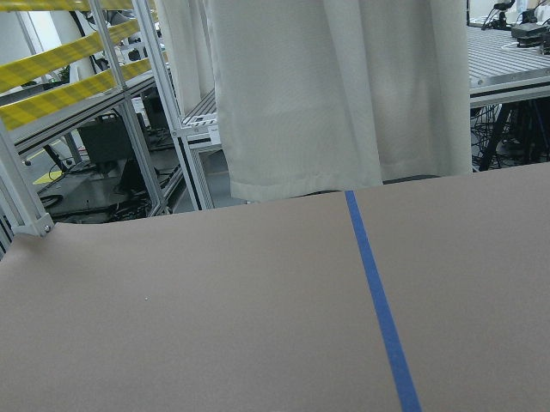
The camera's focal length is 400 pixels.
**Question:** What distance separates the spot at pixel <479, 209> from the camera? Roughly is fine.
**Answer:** about 39 centimeters

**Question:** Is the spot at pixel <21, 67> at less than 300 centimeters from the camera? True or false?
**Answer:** true

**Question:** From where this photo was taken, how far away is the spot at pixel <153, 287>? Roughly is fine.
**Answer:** about 37 centimeters

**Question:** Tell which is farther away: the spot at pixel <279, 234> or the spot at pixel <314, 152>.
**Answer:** the spot at pixel <314, 152>

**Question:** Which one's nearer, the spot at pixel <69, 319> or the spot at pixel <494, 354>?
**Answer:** the spot at pixel <494, 354>

